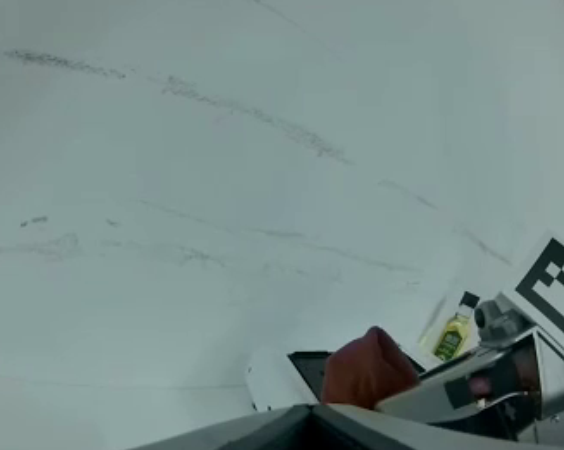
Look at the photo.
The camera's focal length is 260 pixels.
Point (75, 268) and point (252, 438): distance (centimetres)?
About 22.9 centimetres, straight-line.

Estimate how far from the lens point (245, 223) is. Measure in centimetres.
The camera is 26.4 centimetres from point (245, 223).

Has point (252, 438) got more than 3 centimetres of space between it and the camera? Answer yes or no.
yes

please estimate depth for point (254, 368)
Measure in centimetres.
I'd say 26.6 centimetres.

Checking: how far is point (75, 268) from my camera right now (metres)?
Point (75, 268) sits about 0.204 metres away.

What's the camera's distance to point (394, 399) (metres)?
0.150 metres.

